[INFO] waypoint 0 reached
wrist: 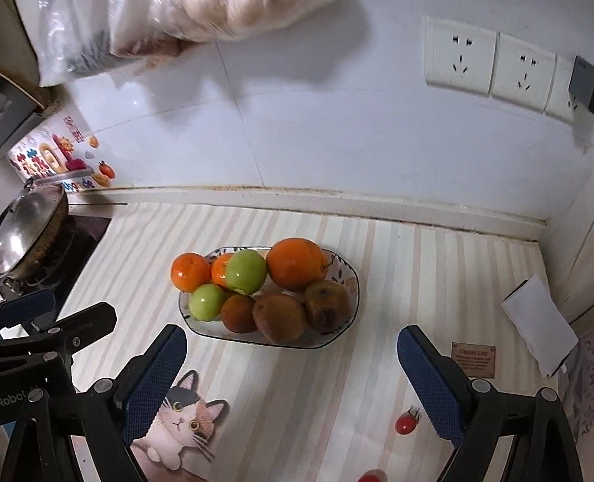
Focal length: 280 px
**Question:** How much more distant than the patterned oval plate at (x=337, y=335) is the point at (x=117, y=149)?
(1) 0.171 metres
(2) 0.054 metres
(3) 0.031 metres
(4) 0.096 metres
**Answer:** 1

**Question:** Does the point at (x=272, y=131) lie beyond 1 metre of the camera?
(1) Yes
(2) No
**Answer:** 2

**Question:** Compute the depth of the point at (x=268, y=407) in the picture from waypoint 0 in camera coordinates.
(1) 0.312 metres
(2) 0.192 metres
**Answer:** 1

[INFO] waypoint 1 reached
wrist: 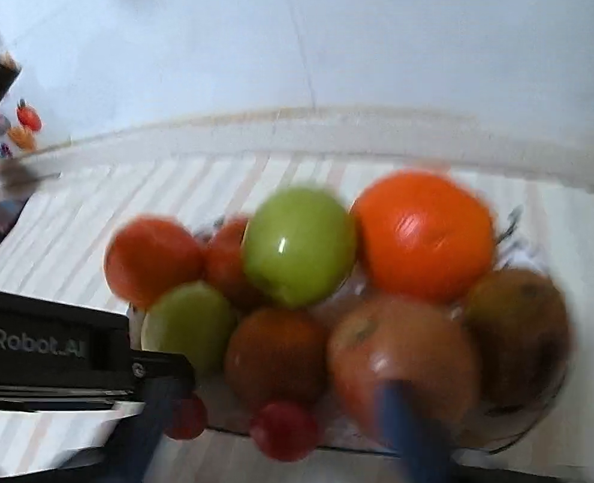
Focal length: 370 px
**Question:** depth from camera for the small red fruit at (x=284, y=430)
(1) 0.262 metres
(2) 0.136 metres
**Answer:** 2

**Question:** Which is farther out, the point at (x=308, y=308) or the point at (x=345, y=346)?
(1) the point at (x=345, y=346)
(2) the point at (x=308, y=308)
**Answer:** 2

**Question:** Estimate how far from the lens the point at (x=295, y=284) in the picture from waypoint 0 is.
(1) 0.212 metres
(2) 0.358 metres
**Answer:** 2

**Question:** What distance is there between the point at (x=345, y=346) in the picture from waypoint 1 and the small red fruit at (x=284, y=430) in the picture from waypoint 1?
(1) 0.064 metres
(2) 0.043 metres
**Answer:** 2

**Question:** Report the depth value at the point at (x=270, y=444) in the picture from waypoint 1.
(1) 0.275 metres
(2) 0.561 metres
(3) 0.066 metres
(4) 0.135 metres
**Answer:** 4

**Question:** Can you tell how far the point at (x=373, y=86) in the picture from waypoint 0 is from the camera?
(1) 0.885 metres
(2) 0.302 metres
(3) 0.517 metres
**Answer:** 2

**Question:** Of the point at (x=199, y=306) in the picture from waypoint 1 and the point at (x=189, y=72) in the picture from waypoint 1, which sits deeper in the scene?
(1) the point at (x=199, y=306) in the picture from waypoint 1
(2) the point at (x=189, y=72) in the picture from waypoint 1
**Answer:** 2

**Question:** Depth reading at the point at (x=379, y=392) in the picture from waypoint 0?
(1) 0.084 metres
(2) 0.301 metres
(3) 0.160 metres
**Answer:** 2

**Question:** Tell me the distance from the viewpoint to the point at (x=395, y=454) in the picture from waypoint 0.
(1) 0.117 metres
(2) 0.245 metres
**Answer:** 2

